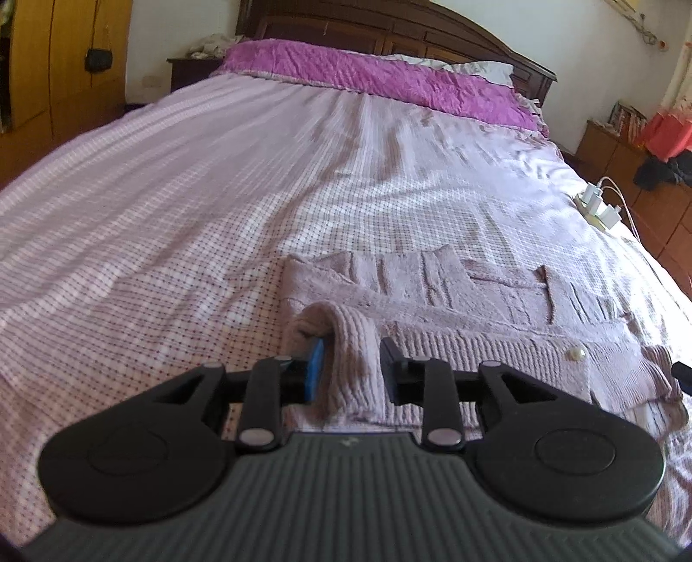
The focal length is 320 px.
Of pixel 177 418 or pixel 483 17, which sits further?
pixel 483 17

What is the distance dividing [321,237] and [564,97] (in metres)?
2.498

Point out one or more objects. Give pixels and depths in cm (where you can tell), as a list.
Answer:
- crinkled magenta quilt (379, 73): 126.9 cm
- wide bed (216, 194): 37.6 cm
- mauve knitted cardigan (454, 295): 31.3 cm
- dark carved wooden headboard (388, 30): 157.4 cm
- white pillow (480, 69): 158.0 cm
- small black bag (98, 58)

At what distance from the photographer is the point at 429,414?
0.227 ft

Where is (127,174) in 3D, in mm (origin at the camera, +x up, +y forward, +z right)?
(135, 375, -327)

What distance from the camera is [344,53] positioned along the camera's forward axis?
1.241 metres

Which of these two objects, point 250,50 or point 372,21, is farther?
point 372,21

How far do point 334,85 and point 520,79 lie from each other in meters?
1.397

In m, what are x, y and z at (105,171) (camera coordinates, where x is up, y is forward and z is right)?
(0.145, 0.368, -0.372)

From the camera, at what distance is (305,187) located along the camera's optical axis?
1.435 feet

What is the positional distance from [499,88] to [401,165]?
1.563 meters

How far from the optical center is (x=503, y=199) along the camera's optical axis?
1.936ft

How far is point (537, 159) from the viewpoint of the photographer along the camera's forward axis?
111.3cm

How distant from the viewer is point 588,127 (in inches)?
73.50

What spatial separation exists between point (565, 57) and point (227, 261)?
2606 millimetres

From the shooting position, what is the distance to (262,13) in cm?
149.2

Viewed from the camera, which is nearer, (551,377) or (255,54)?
(551,377)

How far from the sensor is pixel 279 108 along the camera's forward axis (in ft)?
2.674
